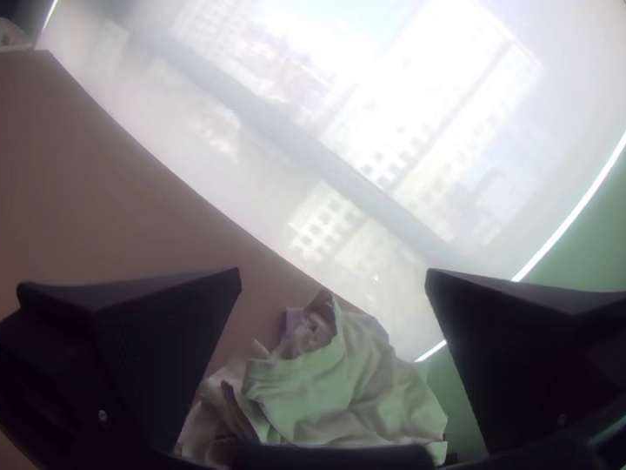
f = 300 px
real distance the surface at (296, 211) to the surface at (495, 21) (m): 0.67
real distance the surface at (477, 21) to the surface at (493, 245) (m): 0.56
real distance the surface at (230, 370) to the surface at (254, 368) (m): 0.06
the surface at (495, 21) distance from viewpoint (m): 0.44
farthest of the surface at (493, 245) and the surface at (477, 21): surface at (493, 245)
